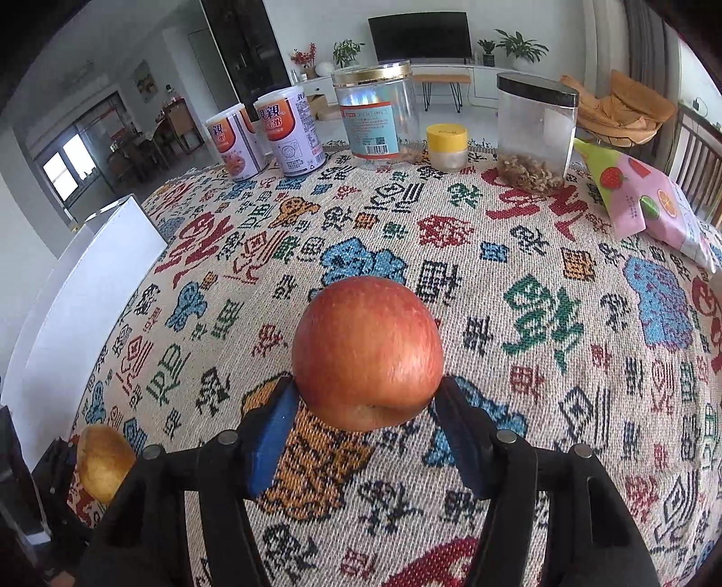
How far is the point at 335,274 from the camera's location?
20.9 centimetres

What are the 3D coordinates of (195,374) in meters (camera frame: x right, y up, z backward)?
(-0.132, -0.049, -0.183)

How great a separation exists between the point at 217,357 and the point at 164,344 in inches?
3.16

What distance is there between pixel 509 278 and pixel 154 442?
0.976ft

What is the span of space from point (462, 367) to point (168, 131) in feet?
15.079

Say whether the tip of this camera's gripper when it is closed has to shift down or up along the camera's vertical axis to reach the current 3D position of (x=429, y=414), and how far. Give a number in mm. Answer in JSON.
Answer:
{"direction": "down", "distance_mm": 19}

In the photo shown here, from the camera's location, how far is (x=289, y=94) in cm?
23.7

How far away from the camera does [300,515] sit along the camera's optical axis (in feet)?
0.387

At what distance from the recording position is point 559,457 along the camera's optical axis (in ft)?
0.198

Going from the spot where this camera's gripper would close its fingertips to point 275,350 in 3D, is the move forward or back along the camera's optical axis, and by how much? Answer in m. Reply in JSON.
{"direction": "forward", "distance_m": 0.052}

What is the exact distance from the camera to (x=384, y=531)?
107mm

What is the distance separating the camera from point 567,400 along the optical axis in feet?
0.398

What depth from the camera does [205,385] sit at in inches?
6.90

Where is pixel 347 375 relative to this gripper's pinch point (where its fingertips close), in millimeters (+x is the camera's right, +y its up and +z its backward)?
(-6, 17, 49)

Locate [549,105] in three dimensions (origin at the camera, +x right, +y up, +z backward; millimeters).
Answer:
(159, 177, -150)

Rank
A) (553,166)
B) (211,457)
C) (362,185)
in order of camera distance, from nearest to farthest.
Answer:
1. (211,457)
2. (553,166)
3. (362,185)

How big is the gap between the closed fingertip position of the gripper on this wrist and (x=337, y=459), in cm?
4.7

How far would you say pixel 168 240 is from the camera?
0.322 m

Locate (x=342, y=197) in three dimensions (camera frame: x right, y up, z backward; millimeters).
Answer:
(-24, 117, -273)

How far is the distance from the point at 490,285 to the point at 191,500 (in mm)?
254

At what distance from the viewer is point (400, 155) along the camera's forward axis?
0.276m

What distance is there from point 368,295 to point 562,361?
0.431 feet

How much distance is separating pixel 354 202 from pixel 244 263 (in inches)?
4.81

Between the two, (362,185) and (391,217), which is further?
(362,185)

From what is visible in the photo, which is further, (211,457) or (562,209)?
(562,209)

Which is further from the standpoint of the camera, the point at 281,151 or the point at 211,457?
the point at 281,151

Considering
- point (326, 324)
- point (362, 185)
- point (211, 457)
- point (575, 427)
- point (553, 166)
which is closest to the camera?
point (211, 457)
